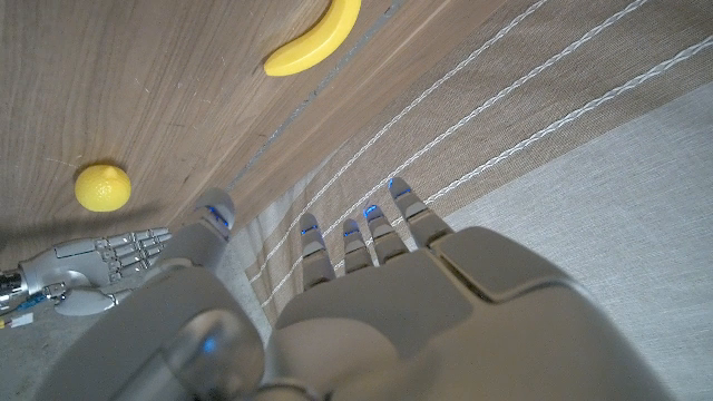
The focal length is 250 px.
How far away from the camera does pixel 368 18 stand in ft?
1.228

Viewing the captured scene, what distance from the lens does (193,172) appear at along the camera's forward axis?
0.483 meters

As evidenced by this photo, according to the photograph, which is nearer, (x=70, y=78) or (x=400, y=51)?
(x=70, y=78)

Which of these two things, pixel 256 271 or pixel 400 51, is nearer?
pixel 400 51

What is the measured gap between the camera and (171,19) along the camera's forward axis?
0.802ft

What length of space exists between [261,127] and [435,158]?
1.338 ft

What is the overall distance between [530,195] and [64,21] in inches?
28.13

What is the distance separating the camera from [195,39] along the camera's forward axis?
272 mm

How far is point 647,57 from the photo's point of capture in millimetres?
436

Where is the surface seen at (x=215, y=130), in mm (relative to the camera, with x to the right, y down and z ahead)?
(-224, -115, 412)

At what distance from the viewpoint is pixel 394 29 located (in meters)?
0.423

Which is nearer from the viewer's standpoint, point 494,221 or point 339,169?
point 494,221

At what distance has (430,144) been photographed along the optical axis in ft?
2.046

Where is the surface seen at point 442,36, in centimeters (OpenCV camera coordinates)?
(19.0, -32.3, 51.6)

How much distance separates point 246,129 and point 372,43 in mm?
260

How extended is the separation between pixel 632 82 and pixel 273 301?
113.8 cm

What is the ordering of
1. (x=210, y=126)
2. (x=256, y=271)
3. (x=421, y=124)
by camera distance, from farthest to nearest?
1. (x=256, y=271)
2. (x=421, y=124)
3. (x=210, y=126)

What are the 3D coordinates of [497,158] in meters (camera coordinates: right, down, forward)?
(0.327, -0.098, 0.557)

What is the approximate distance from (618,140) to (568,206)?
0.431 feet

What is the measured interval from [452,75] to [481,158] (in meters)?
0.193

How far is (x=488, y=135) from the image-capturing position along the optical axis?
561 mm

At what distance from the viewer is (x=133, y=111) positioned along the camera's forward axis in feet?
1.008

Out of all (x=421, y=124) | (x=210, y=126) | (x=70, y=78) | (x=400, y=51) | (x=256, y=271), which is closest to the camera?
(x=70, y=78)
